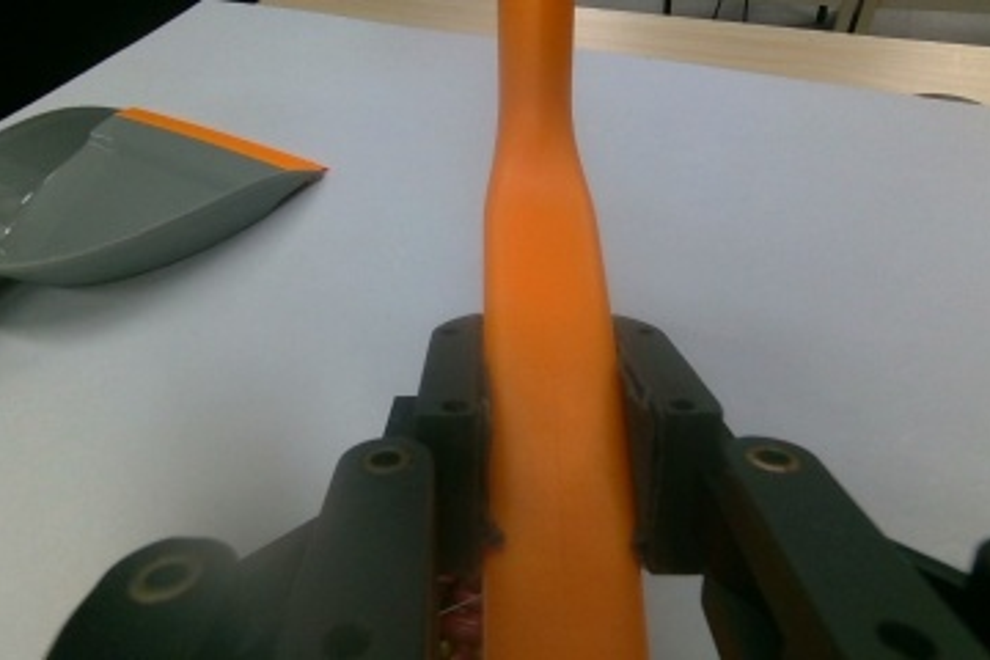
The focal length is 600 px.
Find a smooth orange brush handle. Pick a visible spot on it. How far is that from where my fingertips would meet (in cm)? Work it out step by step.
Where the fingertips would meet: pixel (535, 363), depth ~ 11.2 cm
Smooth orange brush handle: pixel (565, 592), depth ~ 7.4 cm
Forward = object depth - fingertip depth = 7.4 - 11.2 = -3.8 cm
Right of the fingertips ~ 0.1 cm
Down from the fingertips ~ 2.6 cm
Distance = sqrt(forward**2 + right**2 + down**2) = sqrt((-3.8)**2 + 0.1**2 + 2.6**2) = 4.6 cm
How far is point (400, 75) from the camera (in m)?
0.37
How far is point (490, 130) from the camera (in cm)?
31.9
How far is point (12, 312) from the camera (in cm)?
27.6
